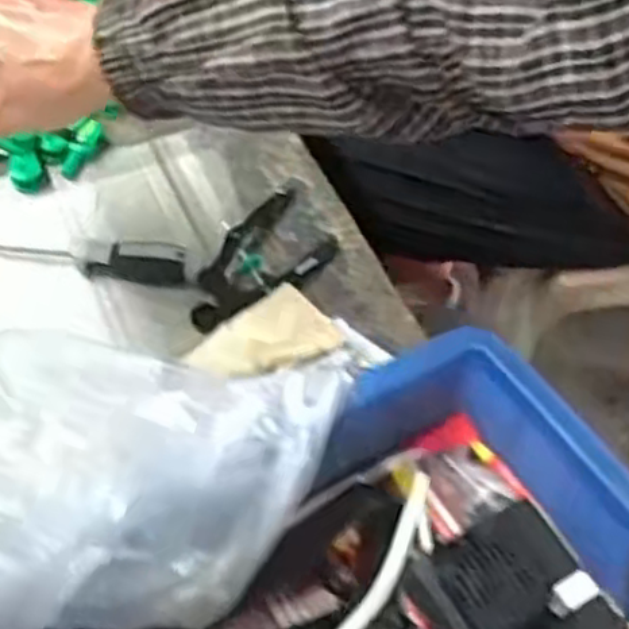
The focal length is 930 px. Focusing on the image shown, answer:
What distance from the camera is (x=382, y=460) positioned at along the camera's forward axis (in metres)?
0.491

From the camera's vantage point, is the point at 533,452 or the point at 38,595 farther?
the point at 533,452

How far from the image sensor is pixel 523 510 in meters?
0.455

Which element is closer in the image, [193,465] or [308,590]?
[193,465]

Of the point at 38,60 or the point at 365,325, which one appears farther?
the point at 365,325

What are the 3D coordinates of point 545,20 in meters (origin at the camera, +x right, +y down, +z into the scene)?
(0.076, -0.096, 0.306)

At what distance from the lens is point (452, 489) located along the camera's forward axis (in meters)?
0.493

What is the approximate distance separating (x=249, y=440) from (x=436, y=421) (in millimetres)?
132

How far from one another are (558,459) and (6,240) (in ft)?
1.205

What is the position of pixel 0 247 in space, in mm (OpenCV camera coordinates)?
(-197, -42, 596)

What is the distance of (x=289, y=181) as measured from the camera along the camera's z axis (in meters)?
0.642

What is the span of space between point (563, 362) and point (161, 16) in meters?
1.117

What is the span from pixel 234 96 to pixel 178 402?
0.130m

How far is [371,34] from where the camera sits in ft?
1.154

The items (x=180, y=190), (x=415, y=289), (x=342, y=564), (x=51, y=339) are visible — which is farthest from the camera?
(x=415, y=289)

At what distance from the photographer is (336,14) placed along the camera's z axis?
0.356m

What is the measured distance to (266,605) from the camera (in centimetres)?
44.5

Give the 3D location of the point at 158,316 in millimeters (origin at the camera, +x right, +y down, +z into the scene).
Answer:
(-93, 2, 559)

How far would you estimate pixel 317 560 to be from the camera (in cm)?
45.8

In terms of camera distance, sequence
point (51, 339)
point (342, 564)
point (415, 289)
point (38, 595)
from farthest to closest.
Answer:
1. point (415, 289)
2. point (342, 564)
3. point (51, 339)
4. point (38, 595)

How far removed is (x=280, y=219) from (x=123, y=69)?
0.231 m

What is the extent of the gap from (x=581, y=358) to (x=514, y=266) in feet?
1.840

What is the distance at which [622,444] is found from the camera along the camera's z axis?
129.8 cm
